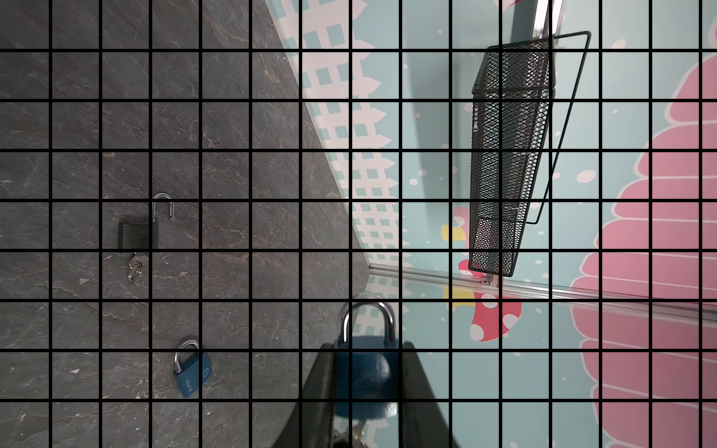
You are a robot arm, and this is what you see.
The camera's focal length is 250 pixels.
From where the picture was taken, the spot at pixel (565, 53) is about 0.37 m away.
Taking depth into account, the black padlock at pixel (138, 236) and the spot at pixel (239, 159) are 0.17 m apart.
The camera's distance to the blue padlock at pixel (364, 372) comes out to 0.09 m.
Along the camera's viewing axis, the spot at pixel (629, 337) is 0.65 m out.
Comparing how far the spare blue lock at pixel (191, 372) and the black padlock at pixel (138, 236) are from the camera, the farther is the spare blue lock.
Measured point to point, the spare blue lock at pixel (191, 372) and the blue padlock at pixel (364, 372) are 0.34 m apart.
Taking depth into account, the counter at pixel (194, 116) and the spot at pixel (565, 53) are 0.52 m apart.
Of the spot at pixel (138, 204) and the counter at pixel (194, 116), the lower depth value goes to the spot at pixel (138, 204).
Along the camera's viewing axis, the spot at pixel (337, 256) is 0.69 m out.
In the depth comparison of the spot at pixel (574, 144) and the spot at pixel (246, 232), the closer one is the spot at pixel (246, 232).
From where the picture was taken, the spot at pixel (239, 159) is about 0.38 m away.
